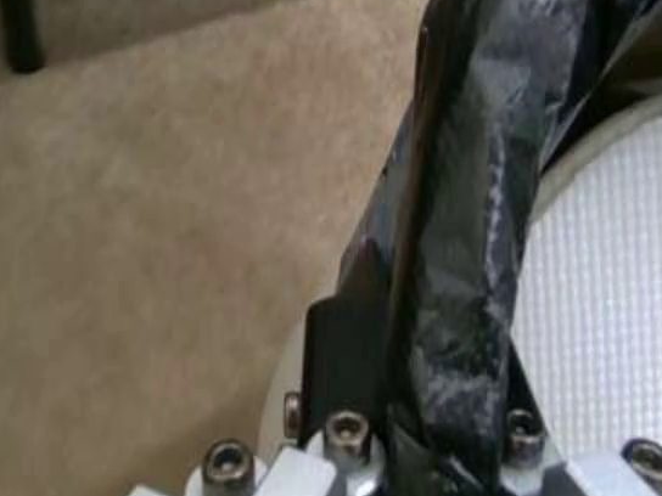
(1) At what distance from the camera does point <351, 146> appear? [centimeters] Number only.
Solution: 56.4
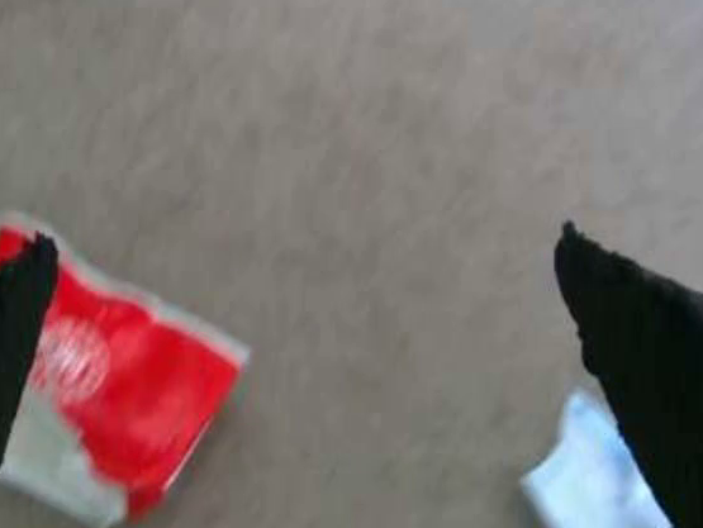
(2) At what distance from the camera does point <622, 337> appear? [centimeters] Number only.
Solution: 11.7
